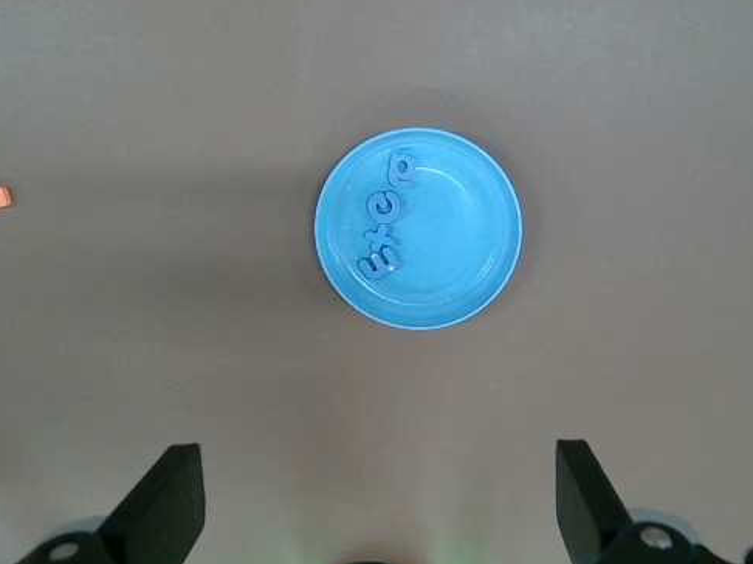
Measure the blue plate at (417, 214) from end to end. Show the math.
Actual size: about 19.7 cm
Edges: (315, 229), (521, 229)
Size in the image = 521 - 315 = 206 px
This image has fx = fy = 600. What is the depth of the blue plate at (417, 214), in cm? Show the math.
Distance = focal length * actual size / size in the image = 600 * 19.7 / 206 = 57.4 cm
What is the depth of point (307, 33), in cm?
55.8
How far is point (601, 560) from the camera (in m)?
0.099
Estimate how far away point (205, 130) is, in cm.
58.1
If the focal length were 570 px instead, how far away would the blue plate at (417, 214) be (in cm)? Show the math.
Distance = focal length * actual size / size in the image = 570 * 19.7 / 206 = 54.5 cm
